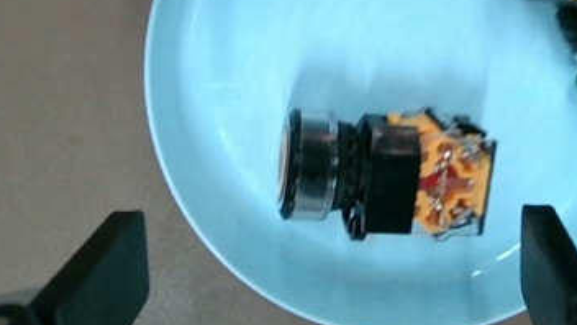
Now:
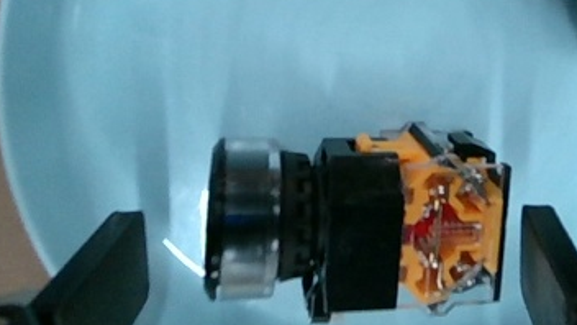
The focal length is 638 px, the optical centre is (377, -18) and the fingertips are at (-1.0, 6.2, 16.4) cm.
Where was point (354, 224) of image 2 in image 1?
[386, 174]
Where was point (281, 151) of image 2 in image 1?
[337, 121]
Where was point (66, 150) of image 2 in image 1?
[184, 110]
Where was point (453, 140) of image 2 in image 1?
[456, 121]
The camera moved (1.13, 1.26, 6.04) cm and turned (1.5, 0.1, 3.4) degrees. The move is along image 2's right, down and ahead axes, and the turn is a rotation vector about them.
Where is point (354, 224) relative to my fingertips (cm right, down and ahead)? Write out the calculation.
Same point in image 1: (386, 174)
Lens distortion: small
Without the rotation = (386, 174) rotated by (-1.5, -0.1, -3.4) degrees = (397, 191)
Shift in x = 397 - 354 = 43 px
Pixels from centre = 397 - 377 = 20 px
Depth = (focal length * move right - pixels from centre * move ahead) / shift = (638 * 1.13 - 20 * 6.04) / 43 = (720.94 - 120.8) / 43 = 600.14 / 43 = 14.0 cm
Right of the camera = (x - centre x) * depth / focal length = (354 - 377) * 14.0 / 638 = -0.5 cm
Down from the camera = (y - centre y) * depth / focal length = (224 - (-18)) * 14.0 / 638 = 5.3 cm
Offset = (right, down, depth) - fingertips = (-0.5, 5.3, 14.0) - (-1.0, 6.2, 16.4) = (0.5, -0.9, -2.4) cm
Between the fingers? maybe
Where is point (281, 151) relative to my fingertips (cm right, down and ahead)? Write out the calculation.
Same point in image 1: (337, 121)
Lens distortion: small
Without the rotation = (337, 121) rotated by (-1.5, -0.1, -3.4) degrees = (344, 141)
Shift in x = 344 - 281 = 63 px
Pixels from centre = 344 - 377 = -33 px
Depth = (focal length * move right - pixels from centre * move ahead) / shift = (638 * 1.13 - (-33) * 6.04) / 63 = (720.94 - (-199.32)) / 63 = 920.26 / 63 = 14.6 cm
Right of the camera = (x - centre x) * depth / focal length = (281 - 377) * 14.6 / 638 = -2.2 cm
Down from the camera = (y - centre y) * depth / focal length = (151 - (-18)) * 14.6 / 638 = 3.9 cm
Offset = (right, down, depth) - fingertips = (-2.2, 3.9, 14.6) - (-1.0, 6.2, 16.4) = (-1.2, -2.3, -1.8) cm
Between the fingers? no
